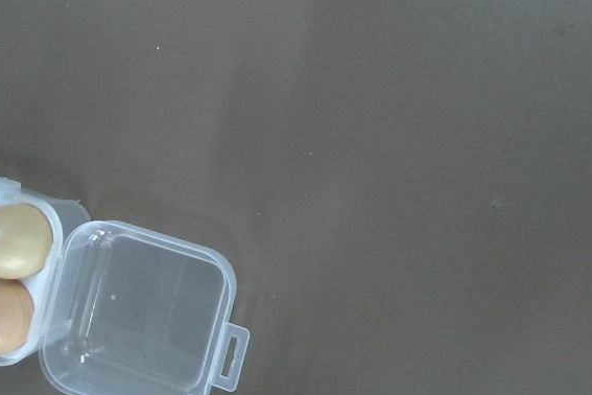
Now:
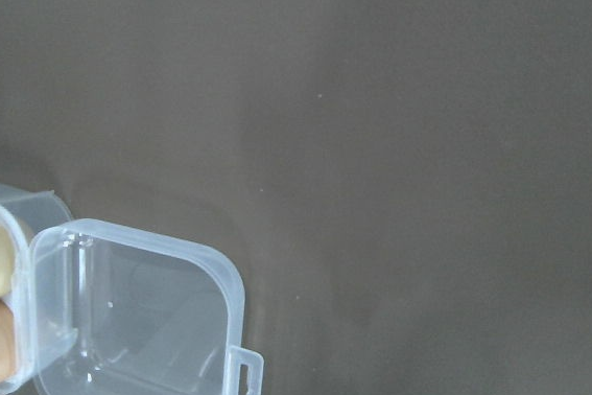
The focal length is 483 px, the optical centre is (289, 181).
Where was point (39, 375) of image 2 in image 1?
[43, 350]
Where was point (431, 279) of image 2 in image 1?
[373, 284]
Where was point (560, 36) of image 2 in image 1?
[461, 135]
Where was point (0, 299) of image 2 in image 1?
[22, 281]
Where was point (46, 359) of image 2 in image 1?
[50, 338]
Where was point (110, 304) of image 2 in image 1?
[113, 297]
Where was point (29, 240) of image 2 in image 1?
[67, 231]
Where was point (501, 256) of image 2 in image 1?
[419, 270]
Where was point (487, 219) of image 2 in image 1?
[412, 244]
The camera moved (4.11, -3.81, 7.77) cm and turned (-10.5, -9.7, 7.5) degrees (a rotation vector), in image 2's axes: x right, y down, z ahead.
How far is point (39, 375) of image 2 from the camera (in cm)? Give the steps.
In image 1: (43, 350)
Lens distortion: small
Corrected for the turn = (43, 350) rotated by (10.5, 9.7, -7.5) degrees = (163, 270)
Disparity in x = 163 − 39 = 124 px
Pixels from centre = 163 − 289 = -126 px
Depth = (focal length × move right − pixels from centre × move ahead) ÷ disparity = (483 × 4.11 − (-126) × 7.77) ÷ 124 = (1985.13 − (-979.02)) ÷ 124 = 2964.15 ÷ 124 = 23.9 cm
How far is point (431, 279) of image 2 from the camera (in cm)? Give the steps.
In image 1: (373, 284)
Lens distortion: small
Corrected for the turn = (373, 284) rotated by (10.5, 9.7, -7.5) degrees = (465, 179)
Disparity in y = 179 − 279 = -100 px
Pixels from centre = 179 − 181 = -2 px
Depth = (focal length × move down − pixels from centre × move ahead) ÷ disparity = (483 × (-3.81) − (-2) × 7.77) ÷ (-100) = (-1840.23 − (-15.54)) ÷ (-100) = -1824.69 ÷ (-100) = 18.2 cm
